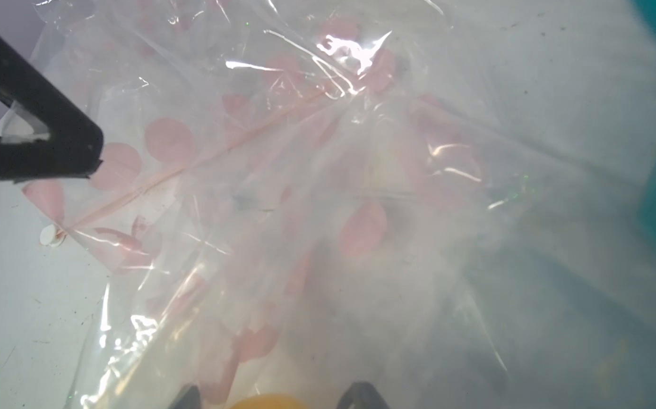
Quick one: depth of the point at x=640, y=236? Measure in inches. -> ~5.1 in
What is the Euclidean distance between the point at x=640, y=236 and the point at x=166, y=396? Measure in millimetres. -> ~204 mm
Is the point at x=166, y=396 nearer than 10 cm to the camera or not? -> No
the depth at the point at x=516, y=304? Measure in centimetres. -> ~12.9 cm
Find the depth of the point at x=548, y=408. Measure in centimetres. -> ~11.5 cm
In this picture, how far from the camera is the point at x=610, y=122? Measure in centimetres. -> ~14.8 cm
